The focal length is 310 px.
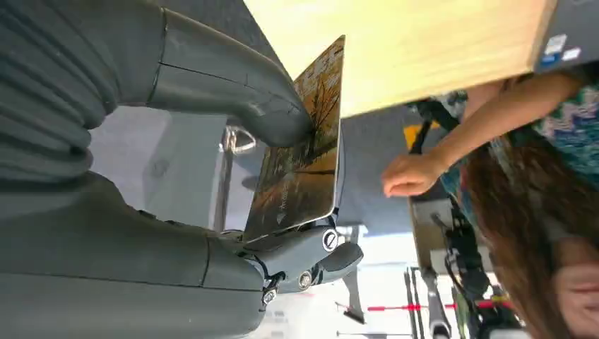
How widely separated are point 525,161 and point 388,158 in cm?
165.1

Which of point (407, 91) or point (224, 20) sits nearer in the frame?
point (407, 91)

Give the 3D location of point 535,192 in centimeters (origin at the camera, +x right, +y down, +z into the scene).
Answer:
(40.8, 3.6, 52.4)

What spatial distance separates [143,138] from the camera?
185.4cm

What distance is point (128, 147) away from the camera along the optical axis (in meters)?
1.95

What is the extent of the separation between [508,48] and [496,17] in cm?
5.5

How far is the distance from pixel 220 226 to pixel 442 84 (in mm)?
1489

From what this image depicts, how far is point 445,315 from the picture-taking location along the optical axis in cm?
154.9

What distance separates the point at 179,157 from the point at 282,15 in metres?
0.96

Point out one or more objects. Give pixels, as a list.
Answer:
- card (304, 148)

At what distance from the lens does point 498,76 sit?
40.6 centimetres

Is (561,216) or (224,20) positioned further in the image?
(224,20)

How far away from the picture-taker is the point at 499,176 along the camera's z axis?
0.57 m

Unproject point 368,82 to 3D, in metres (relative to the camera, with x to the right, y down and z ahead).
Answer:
(0.094, -0.122, 0.419)

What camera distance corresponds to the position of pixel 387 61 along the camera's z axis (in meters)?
0.39

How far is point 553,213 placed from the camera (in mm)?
498

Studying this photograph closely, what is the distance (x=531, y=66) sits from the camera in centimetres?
38.8

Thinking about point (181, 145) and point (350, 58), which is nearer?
point (350, 58)
